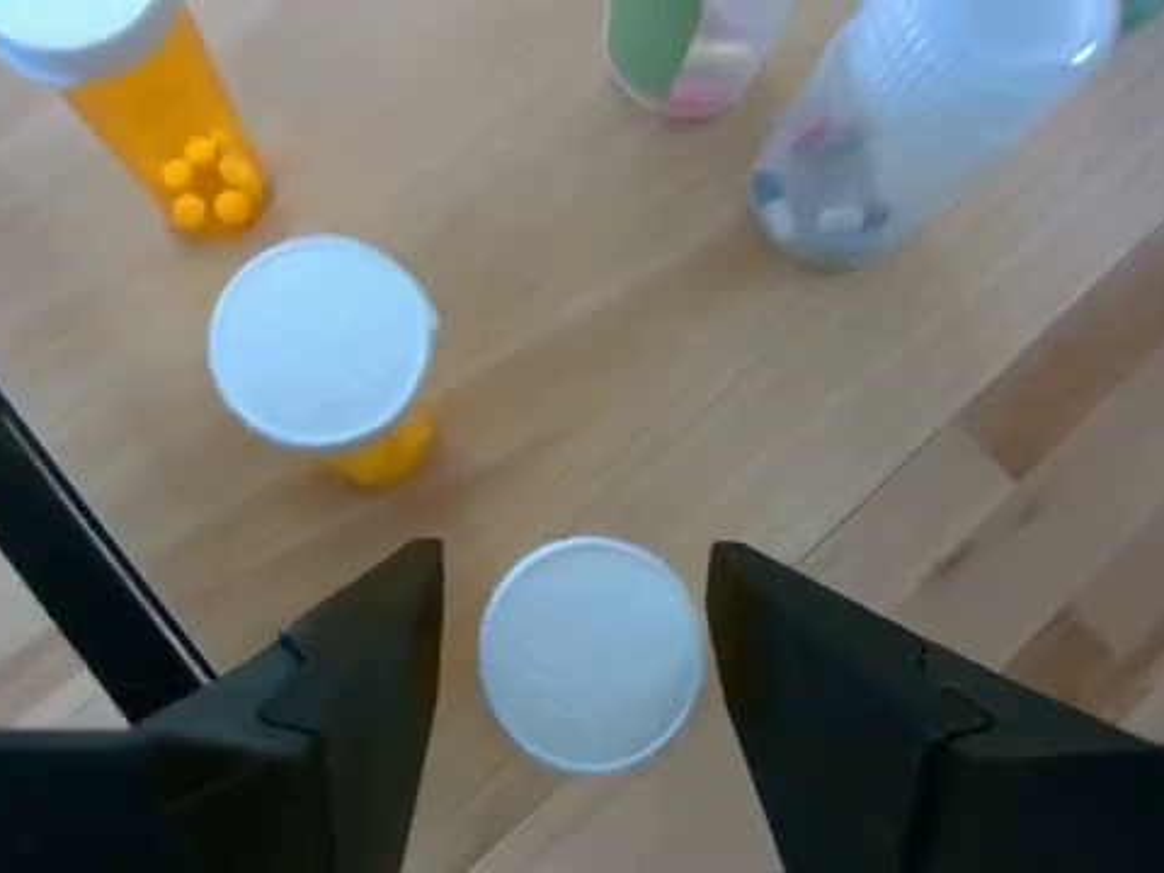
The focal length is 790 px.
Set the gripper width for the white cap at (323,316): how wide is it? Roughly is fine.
26 mm
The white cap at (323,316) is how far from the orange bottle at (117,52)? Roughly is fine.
47 mm
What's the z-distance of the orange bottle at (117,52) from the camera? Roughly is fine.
102 mm
